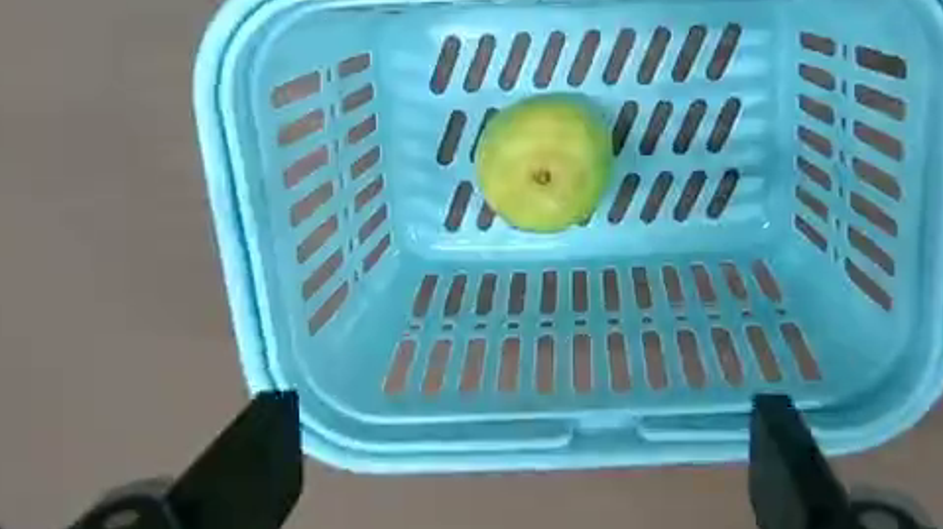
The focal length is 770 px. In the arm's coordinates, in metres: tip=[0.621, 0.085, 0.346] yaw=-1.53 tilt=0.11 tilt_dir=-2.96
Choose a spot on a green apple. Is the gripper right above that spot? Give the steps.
Green apple: at (542, 156)
Where the gripper would land: (556, 131)
Offset right in the picture: about -0.008 m
Offset up in the picture: about -0.014 m
Picture right, in the arm's axes = (cos(yaw), sin(yaw)) = (cos(-1.53), sin(-1.53)) = (0.041, -0.999)
Picture up, in the arm's axes = (-sin(yaw), cos(yaw)) = (0.999, 0.041)
Move = offset right * picture right + offset up * picture up = -0.008 * (0.041, -0.999) + (-0.014) * (0.999, 0.041) = (-0.014, 0.007) m
New position = tip + move = (0.621, 0.085) + (-0.014, 0.007) = (0.607, 0.092) m
Length of the move = sqrt((-0.014)^2 + 0.007^2) = 0.016 m
Lined up (within 0.02 m)? 0.016 < 0.02, so yes
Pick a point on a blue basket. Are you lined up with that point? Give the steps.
Blue basket: at (788, 79)
Where the gripper would land: (556, 131)
Offset right in the picture: about 0.144 m
Offset up in the picture: about 0.021 m
Picture right, in the arm's axes = (cos(yaw), sin(yaw)) = (cos(-1.53), sin(-1.53)) = (0.041, -0.999)
Picture up, in the arm's axes = (-sin(yaw), cos(yaw)) = (0.999, 0.041)
Move = offset right * picture right + offset up * picture up = 0.144 * (0.041, -0.999) + 0.021 * (0.999, 0.041) = (0.027, -0.143) m
New position = tip + move = (0.621, 0.085) + (0.027, -0.143) = (0.648, -0.058) m
Length of the move = sqrt(0.027^2 + (-0.143)^2) = 0.146 m
Lined up (within 0.02 m)? 0.146 >= 0.02, so no
